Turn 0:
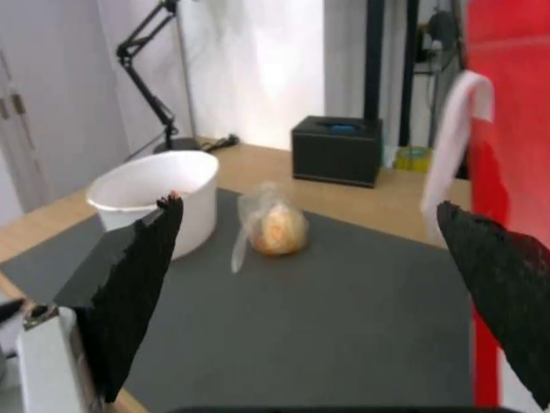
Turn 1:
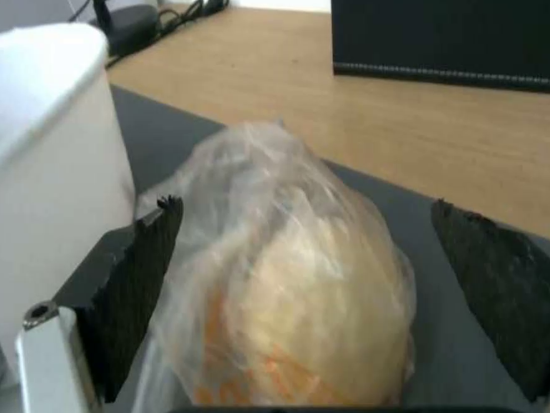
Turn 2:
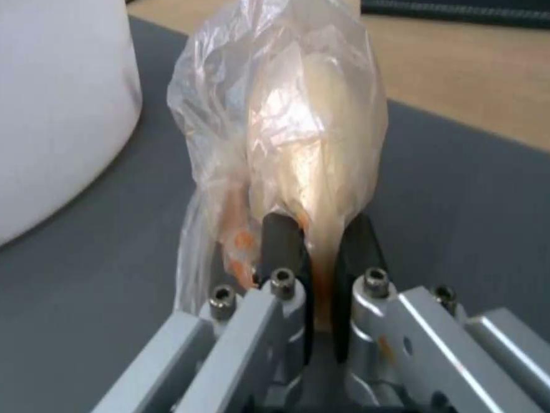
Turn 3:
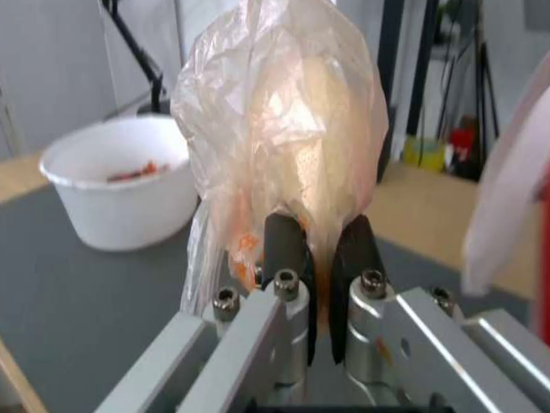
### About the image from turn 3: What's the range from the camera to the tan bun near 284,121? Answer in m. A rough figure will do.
The estimated depth of the tan bun near 284,121 from the camera is 0.11 meters.

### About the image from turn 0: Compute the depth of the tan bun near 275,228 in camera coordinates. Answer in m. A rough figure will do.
The depth of the tan bun near 275,228 is 0.49 meters.

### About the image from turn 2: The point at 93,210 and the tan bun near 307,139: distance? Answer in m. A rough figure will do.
A string stretched from the point at 93,210 to the tan bun near 307,139 would measure 0.13 meters.

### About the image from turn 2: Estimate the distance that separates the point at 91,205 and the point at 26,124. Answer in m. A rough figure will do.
The Euclidean distance from the point at 91,205 to the point at 26,124 measures 0.04 meters.

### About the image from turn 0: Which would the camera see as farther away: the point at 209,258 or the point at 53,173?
Of the point at 209,258 and the point at 53,173, the one sitting further away is the point at 53,173.

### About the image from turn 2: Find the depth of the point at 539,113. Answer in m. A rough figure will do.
The point at 539,113 has a depth from the camera of 0.17 meters.

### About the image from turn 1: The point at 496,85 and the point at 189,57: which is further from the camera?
Out of the point at 496,85 and the point at 189,57, the one further from the camera is the point at 189,57.

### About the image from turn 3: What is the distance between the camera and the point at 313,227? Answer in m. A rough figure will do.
The camera sees the point at 313,227 at a depth of 0.11 meters.

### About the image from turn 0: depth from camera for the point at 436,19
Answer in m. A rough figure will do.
Seen from the camera, the point at 436,19 lies at a depth of 2.12 meters.

